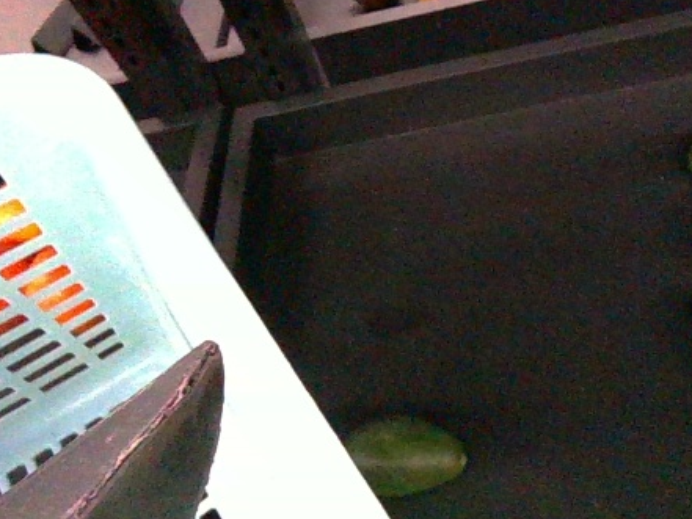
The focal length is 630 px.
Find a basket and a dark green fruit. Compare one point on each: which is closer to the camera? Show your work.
Basket: pixel (74, 276), depth ≈ 27.0 cm
Dark green fruit: pixel (402, 455), depth ≈ 46.6 cm
Compare the depths: 27.0 < 46.6
Closer: basket
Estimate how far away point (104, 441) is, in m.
0.07
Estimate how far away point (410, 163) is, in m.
0.71
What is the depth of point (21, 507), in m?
0.07
